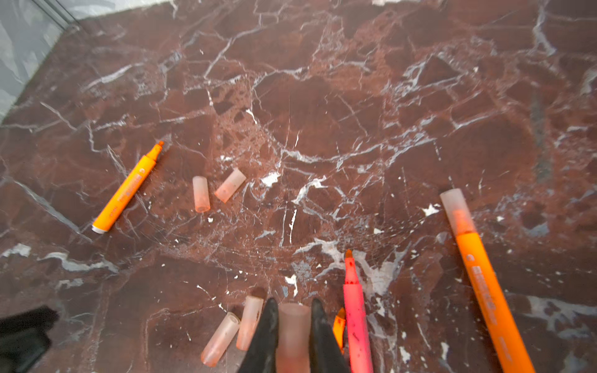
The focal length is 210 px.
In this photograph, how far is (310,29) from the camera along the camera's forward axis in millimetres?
309

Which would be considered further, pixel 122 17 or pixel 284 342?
pixel 122 17

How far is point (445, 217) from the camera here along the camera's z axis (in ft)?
0.608

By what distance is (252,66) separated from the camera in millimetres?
306

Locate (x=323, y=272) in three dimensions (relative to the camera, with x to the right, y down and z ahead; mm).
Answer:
(30, 71, 189)

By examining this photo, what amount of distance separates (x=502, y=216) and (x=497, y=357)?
99 mm

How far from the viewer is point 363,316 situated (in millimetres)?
161

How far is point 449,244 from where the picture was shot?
0.177 metres

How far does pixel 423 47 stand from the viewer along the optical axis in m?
0.256

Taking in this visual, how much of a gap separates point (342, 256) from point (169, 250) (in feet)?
0.596

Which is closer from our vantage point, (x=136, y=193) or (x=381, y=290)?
(x=381, y=290)

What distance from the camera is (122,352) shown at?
0.200 m

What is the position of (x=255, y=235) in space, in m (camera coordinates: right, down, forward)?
(-0.036, 0.045, 0.214)

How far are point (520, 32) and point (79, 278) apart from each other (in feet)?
1.845

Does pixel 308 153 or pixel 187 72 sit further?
pixel 187 72

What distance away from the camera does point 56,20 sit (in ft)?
1.637

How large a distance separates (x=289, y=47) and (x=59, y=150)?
0.386m
